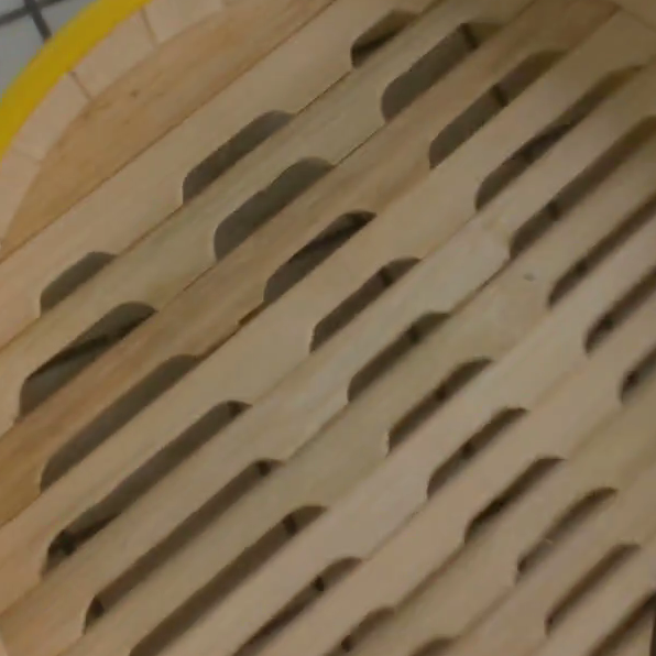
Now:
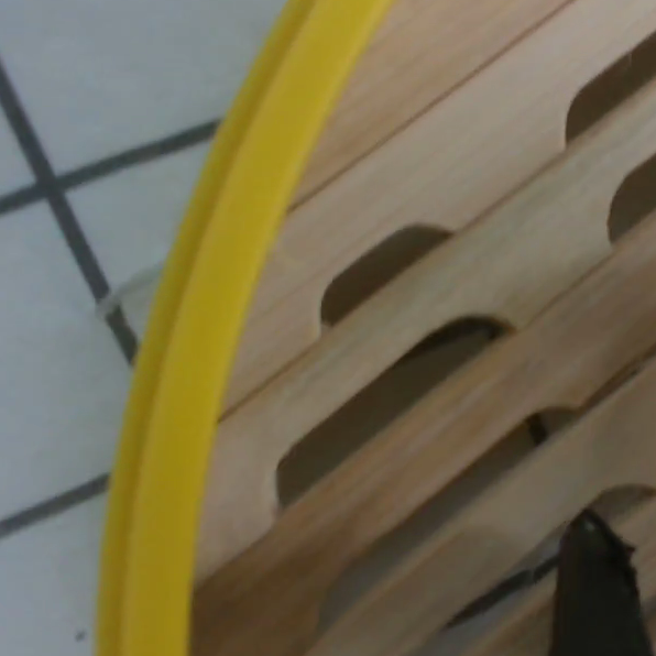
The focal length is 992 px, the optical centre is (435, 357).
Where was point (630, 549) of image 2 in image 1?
on the gripper
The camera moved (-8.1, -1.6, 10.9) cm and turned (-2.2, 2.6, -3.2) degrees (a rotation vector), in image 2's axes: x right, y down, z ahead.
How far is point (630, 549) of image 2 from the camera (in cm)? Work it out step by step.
In image 1: it moves with the camera, so can't triangulate
Depth: about 10.6 cm
